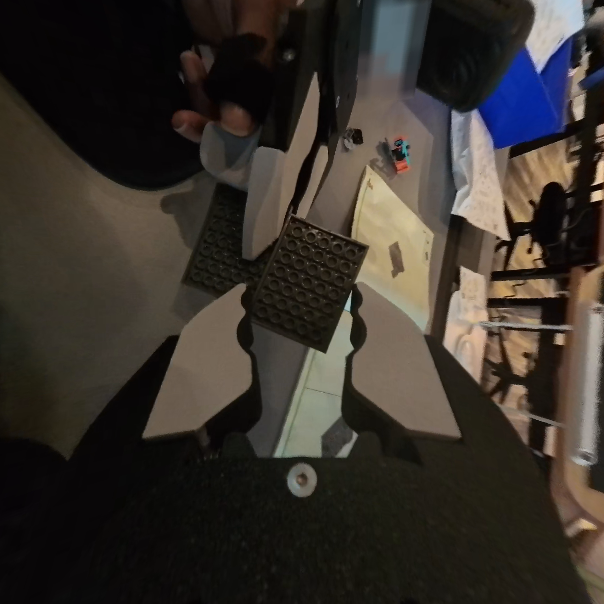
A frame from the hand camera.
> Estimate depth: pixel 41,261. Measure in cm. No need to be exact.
16 cm.
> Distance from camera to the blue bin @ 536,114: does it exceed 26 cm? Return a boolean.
True
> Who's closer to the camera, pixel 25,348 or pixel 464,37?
Pixel 464,37.
